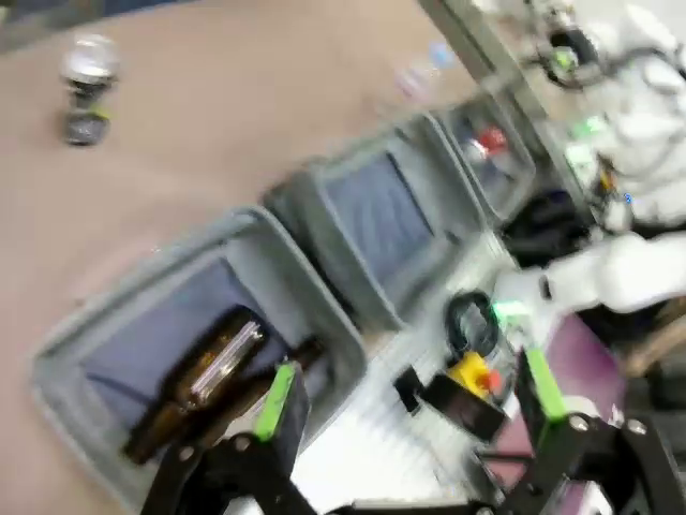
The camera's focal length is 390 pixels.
| larger camera distance the spot at pixel (580, 361) or the spot at pixel (58, 468) | the spot at pixel (580, 361) |
| depth reading for the spot at pixel (256, 325) | 38.5 centimeters |
| more distant: the spot at pixel (578, 186) or the spot at pixel (324, 85) | the spot at pixel (578, 186) |
| range to the spot at pixel (310, 479) | 56.3 centimeters |
